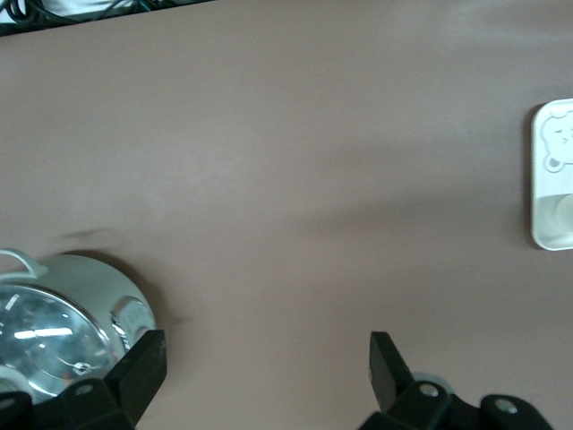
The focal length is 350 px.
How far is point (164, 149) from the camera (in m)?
0.51
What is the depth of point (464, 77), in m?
0.50
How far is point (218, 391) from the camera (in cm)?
56.8
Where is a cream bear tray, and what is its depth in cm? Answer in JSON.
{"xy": [551, 132], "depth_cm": 50.7}
